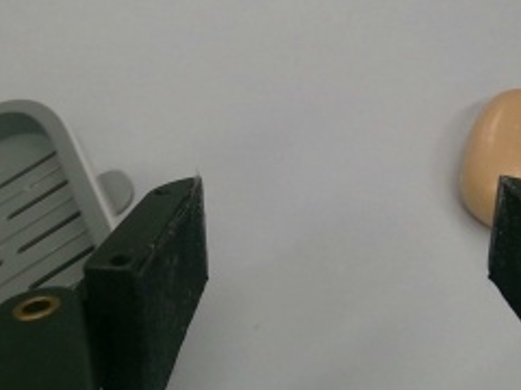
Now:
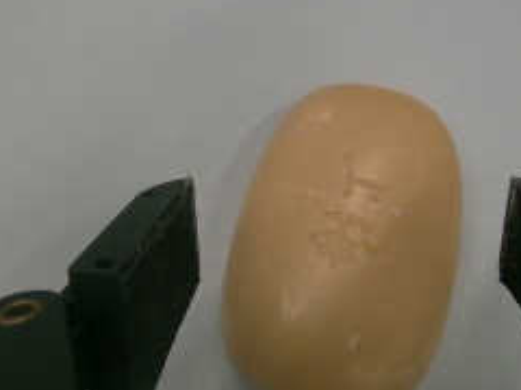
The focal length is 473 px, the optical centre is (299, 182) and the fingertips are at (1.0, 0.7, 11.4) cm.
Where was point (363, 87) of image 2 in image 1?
out of view
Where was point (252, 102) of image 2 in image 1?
[457, 98]
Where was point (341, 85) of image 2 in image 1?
out of view
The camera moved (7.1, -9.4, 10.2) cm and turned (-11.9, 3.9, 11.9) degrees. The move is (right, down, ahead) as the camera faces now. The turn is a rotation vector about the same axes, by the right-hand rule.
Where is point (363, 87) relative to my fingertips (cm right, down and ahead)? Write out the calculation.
Same point in image 1: out of view, so can't triangulate
Depth ≈ 14.1 cm
Right of the camera = (x - centre x) * depth / focal length = (363 - 299) * 14.1 / 473 = 1.9 cm
Down from the camera = (y - centre y) * depth / focal length = (87 - 182) * 14.1 / 473 = -2.8 cm
From the fingertips = (right, down, depth) - fingertips = (1.9, -2.8, 14.1) - (1.0, 0.7, 11.4) = (0.9, -3.5, 2.7) cm
If I closed now, would that point be between the fingertips? no
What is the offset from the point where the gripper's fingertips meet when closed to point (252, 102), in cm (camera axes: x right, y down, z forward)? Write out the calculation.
Same point in image 1: (457, 98)
Lens distortion: small
With the camera's turn undone = (457, 98) rotated by (11.9, -3.9, -11.9) degrees = (399, -35)
Shift in x = 399 - 252 = 147 px
Pixels from centre = 399 - 299 = 100 px
Depth = (focal length * move right - pixels from centre * move ahead) / shift = (473 * 7.1 - 100 * 10.2) / 147 = (3358.3 - 1020) / 147 = 2338.3 / 147 = 15.9 cm
Right of the camera = (x - centre x) * depth / focal length = (252 - 299) * 15.9 / 473 = -1.6 cm
Down from the camera = (y - centre y) * depth / focal length = (102 - 182) * 15.9 / 473 = -2.7 cm
From the fingertips = (right, down, depth) - fingertips = (-1.6, -2.7, 15.9) - (1.0, 0.7, 11.4) = (-2.6, -3.4, 4.5) cm
If I closed now, would that point be between the fingertips? no
